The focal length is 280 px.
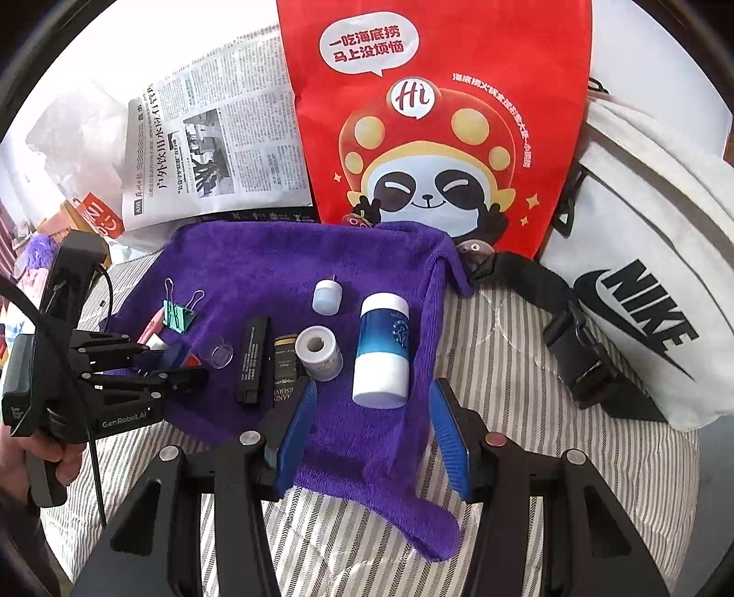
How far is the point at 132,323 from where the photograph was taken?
233 millimetres

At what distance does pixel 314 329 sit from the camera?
0.20 metres

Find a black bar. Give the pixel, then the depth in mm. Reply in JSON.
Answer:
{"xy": [253, 361], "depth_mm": 203}

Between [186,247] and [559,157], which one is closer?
[559,157]

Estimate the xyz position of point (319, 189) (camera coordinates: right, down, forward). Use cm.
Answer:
(-5.2, -12.0, 25.4)

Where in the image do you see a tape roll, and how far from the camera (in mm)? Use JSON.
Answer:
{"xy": [319, 352], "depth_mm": 184}

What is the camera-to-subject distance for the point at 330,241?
26.2 cm

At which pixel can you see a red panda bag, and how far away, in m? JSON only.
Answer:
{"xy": [436, 129], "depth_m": 0.174}

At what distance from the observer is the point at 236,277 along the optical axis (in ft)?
0.91

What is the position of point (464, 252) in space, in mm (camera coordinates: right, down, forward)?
(85, -56, 251)

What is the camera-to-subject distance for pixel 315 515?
0.483 feet

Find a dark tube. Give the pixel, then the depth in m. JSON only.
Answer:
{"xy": [285, 368], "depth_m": 0.200}

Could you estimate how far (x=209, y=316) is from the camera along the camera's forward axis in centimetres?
24.9

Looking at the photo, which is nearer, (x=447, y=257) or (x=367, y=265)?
(x=447, y=257)

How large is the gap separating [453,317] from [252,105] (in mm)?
270

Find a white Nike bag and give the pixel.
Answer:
(642, 299)

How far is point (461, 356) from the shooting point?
0.21 meters

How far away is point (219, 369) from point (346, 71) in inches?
10.36

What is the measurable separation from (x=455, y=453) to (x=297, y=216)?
11.15 inches

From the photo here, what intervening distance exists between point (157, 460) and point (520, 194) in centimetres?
26.7

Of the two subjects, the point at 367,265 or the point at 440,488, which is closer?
the point at 440,488

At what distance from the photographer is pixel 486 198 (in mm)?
206

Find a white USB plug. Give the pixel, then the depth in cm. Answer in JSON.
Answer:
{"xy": [328, 296], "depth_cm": 22.5}
